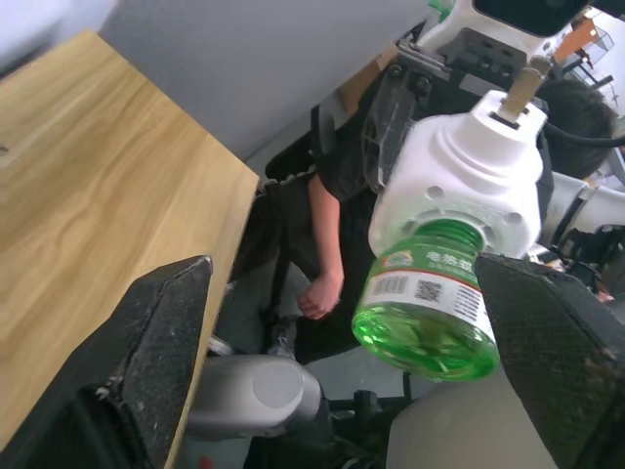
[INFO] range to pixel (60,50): 42.7cm.
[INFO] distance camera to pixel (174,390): 7.6cm.
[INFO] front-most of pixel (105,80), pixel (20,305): Pixel (20,305).
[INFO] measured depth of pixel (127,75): 48.1cm.
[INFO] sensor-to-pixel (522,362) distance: 8.2cm.
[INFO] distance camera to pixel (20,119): 36.2cm.
